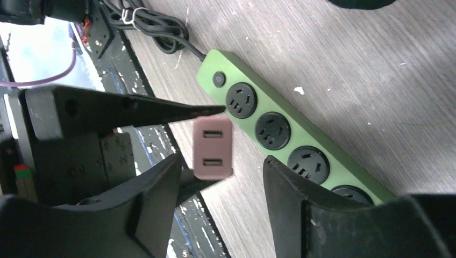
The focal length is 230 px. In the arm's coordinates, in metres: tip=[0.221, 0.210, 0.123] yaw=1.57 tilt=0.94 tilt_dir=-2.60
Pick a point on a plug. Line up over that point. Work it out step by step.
Plug: at (213, 127)
Where the gripper would land: (220, 159)
Error right in the picture: about -0.004 m
Error up in the picture: about 0.021 m
Picture right, in the arm's axes = (cos(yaw), sin(yaw)) = (cos(1.57), sin(1.57)) = (0.001, 1.000)
Picture up, in the arm's axes = (-sin(yaw), cos(yaw)) = (-1.000, 0.001)
Move = error right * picture right + error up * picture up = -0.004 * (0.001, 1.000) + 0.021 * (-1.000, 0.001) = (-0.021, -0.004) m
Target = tip + move = (0.221, 0.210) + (-0.021, -0.004) = (0.200, 0.206) m
Distance to move = sqrt((-0.021)^2 + (-0.004)^2) = 0.021 m
Lined up to begin with (within 0.02 m)? 0.021 >= 0.02, so no
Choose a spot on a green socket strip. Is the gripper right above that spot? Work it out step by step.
Green socket strip: at (225, 72)
Where the gripper would land: (220, 159)
Error right in the picture: about -0.055 m (measured in the arm's xy plane; from this camera angle, the point appears right of the landing spot)
Error up in the picture: about 0.069 m
Picture right, in the arm's axes = (cos(yaw), sin(yaw)) = (cos(1.57), sin(1.57)) = (0.001, 1.000)
Picture up, in the arm's axes = (-sin(yaw), cos(yaw)) = (-1.000, 0.001)
Move = error right * picture right + error up * picture up = -0.055 * (0.001, 1.000) + 0.069 * (-1.000, 0.001) = (-0.069, -0.055) m
Target = tip + move = (0.221, 0.210) + (-0.069, -0.055) = (0.152, 0.155) m
Distance to move = sqrt((-0.069)^2 + (-0.055)^2) = 0.088 m
Lined up (within 0.02 m)? 0.088 >= 0.02, so no
